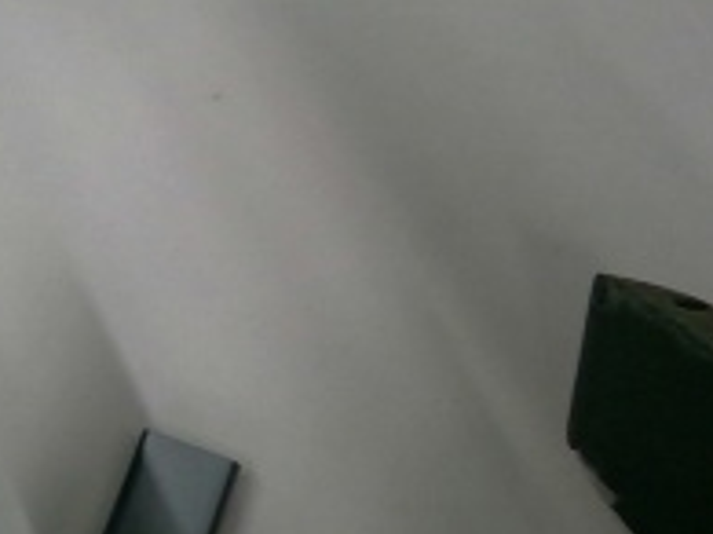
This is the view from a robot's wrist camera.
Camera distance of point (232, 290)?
That's 12.7 cm.
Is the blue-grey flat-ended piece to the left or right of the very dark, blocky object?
The blue-grey piece is to the left of the dark object.
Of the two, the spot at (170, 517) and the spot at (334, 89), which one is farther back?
The more distant is the spot at (334, 89).
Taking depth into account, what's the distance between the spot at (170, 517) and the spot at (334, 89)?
I'd say 7.9 cm.
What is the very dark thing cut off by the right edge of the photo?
It is a blocky, nearly black object with a greenish tint, but it's not clear exactly what it is.
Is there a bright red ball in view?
No, there isn't.
